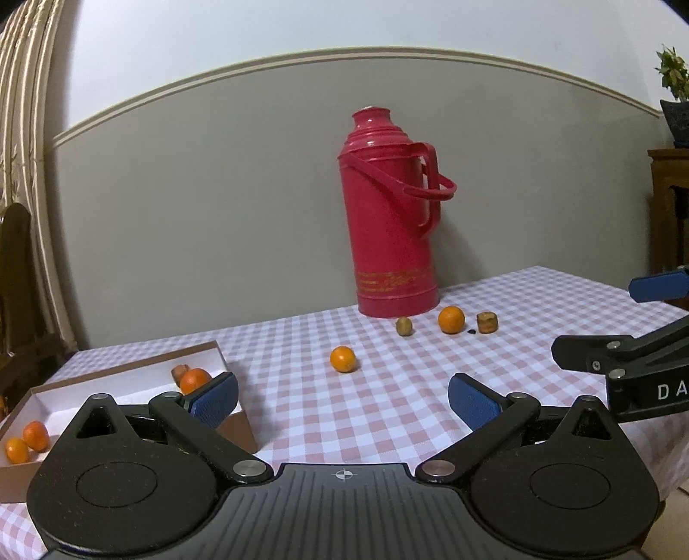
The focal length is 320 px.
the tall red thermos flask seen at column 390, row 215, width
Something like 16.2 cm.
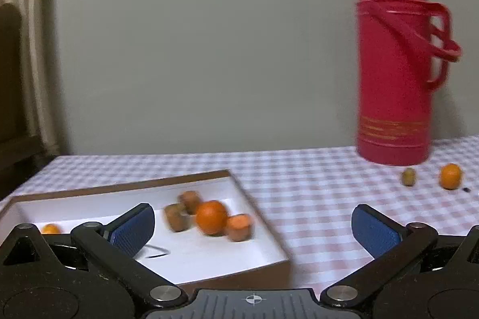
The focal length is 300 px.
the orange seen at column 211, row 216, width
Something like 3.7 cm.
